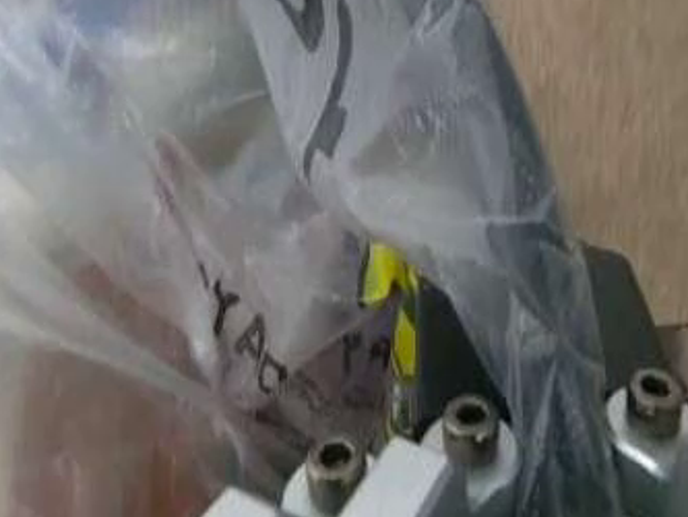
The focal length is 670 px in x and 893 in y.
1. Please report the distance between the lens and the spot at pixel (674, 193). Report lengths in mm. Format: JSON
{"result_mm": 385}
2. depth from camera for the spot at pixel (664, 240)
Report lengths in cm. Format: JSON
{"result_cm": 38.3}
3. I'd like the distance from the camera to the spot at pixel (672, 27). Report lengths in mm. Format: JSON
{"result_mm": 405}
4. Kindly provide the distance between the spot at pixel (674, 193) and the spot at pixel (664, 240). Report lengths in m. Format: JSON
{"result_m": 0.023}
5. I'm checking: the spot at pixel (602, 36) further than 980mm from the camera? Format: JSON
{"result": false}
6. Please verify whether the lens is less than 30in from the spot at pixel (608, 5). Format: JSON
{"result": true}
